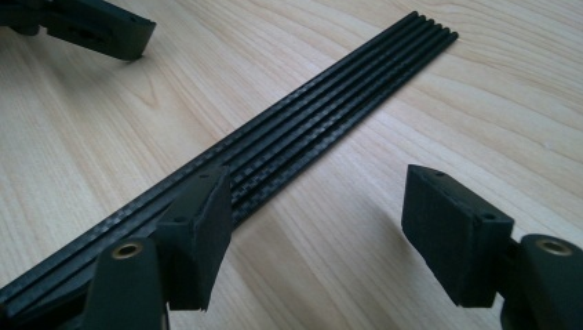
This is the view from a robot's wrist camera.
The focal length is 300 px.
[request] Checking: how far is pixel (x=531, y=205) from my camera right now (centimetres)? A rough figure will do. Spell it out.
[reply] Eleven centimetres
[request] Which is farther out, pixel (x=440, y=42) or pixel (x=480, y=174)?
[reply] Pixel (x=440, y=42)
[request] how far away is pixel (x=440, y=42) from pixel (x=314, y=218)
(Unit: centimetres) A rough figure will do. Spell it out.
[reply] Eleven centimetres
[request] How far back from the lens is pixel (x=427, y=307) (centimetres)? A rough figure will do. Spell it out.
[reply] Ten centimetres
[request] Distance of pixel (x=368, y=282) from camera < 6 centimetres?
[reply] No
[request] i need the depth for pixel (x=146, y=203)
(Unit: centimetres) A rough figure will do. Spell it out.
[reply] Twelve centimetres
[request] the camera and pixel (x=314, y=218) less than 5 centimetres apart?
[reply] No
